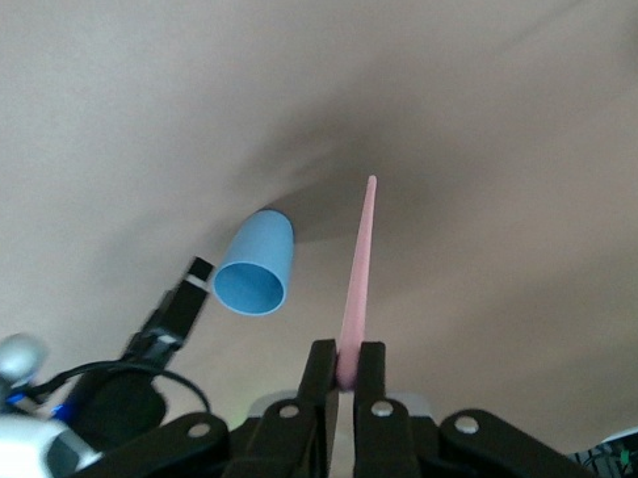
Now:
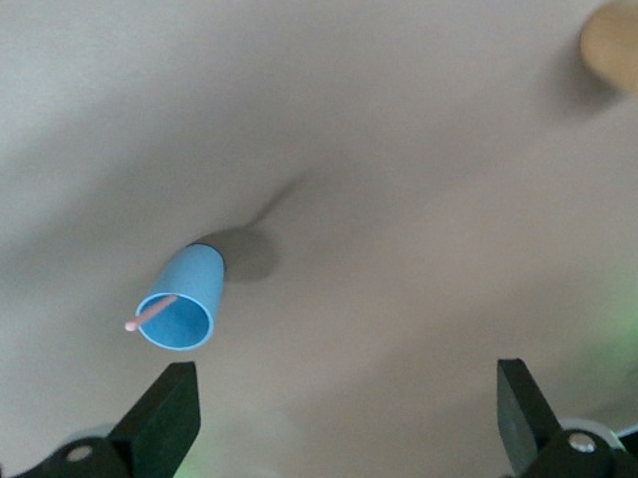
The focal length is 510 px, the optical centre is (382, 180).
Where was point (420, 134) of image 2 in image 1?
[496, 90]
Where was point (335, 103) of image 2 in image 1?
[406, 59]
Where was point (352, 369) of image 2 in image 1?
[421, 336]
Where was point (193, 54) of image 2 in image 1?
[260, 12]
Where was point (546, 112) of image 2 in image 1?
[636, 62]
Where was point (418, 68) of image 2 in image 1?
[495, 18]
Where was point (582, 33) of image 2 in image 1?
out of view
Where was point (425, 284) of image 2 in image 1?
[499, 249]
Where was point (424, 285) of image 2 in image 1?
[498, 251]
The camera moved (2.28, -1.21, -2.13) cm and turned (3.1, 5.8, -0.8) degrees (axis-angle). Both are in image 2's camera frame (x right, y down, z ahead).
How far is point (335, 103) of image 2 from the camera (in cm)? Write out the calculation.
Match in image 1: (406, 59)
Lens distortion: small
With the camera's turn undone = (406, 59) rotated by (-3.1, -5.8, 0.8) degrees = (356, 88)
Shift in x = 356 - 335 = 21 px
Pixels from centre = 356 - 382 = -26 px
Depth = (focal length × move right - pixels from centre × move ahead) / shift = (510 × 2.28 - (-26) × (-2.13)) / 21 = (1162.8 - 55.38) / 21 = 1107.42 / 21 = 52.7 cm
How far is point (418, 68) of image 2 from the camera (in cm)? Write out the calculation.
Match in image 1: (495, 18)
Lens distortion: small
With the camera's turn undone = (495, 18) rotated by (-3.1, -5.8, 0.8) degrees = (443, 52)
Shift in x = 443 - 418 = 25 px
Pixels from centre = 443 - 382 = 61 px
Depth = (focal length × move right - pixels from centre × move ahead) / shift = (510 × 2.28 - 61 × (-2.13)) / 25 = (1162.8 - (-129.93)) / 25 = 1292.73 / 25 = 51.7 cm
